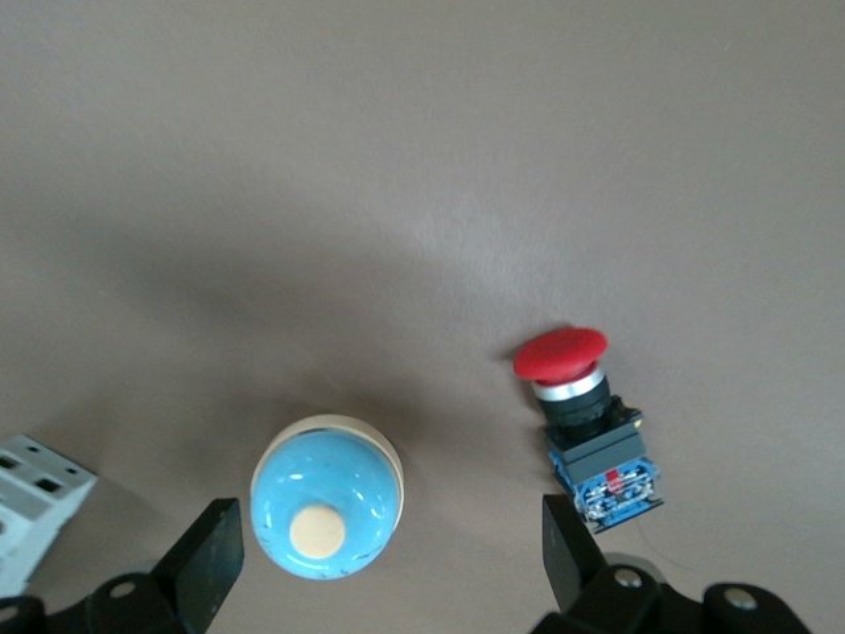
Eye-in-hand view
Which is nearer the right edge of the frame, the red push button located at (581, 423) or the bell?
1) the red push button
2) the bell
1)
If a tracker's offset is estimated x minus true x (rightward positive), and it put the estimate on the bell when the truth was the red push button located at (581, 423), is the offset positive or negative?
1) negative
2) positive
1)
